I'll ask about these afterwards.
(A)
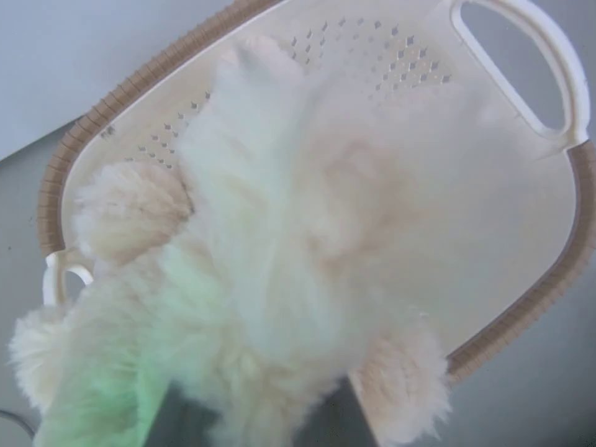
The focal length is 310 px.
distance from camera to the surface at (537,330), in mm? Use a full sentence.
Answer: Measured from the camera, the surface at (537,330) is 347 millimetres away.
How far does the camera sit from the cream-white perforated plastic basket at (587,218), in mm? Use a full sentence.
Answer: The z-distance from the camera to the cream-white perforated plastic basket at (587,218) is 182 millimetres.
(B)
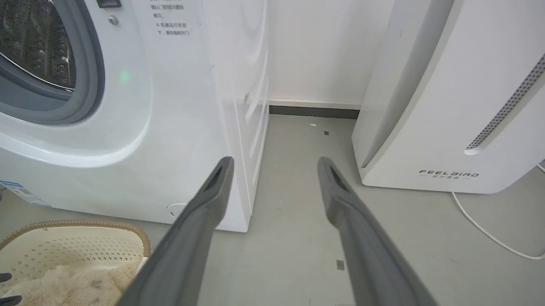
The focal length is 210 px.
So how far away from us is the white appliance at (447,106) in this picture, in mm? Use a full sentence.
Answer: From where the picture was taken, the white appliance at (447,106) is about 377 millimetres away.
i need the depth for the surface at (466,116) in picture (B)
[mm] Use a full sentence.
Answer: The surface at (466,116) in picture (B) sits 386 millimetres from the camera.
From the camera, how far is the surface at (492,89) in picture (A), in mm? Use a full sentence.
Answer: From the lens, the surface at (492,89) in picture (A) is about 210 millimetres away.
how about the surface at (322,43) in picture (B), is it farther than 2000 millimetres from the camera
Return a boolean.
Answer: False
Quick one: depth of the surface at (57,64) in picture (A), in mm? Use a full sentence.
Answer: The range from the camera to the surface at (57,64) in picture (A) is 227 millimetres.
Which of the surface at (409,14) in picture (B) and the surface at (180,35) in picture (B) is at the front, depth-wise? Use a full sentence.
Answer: Weighing the surface at (409,14) in picture (B) against the surface at (180,35) in picture (B) for camera distance, the nearer is the surface at (180,35) in picture (B).
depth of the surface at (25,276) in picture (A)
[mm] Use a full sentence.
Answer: The camera sees the surface at (25,276) in picture (A) at a depth of 326 millimetres.
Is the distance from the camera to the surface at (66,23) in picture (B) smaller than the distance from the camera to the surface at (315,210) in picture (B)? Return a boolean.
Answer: True
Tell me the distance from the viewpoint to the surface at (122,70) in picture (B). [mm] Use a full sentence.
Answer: From the look of it, the surface at (122,70) in picture (B) is 243 millimetres from the camera.
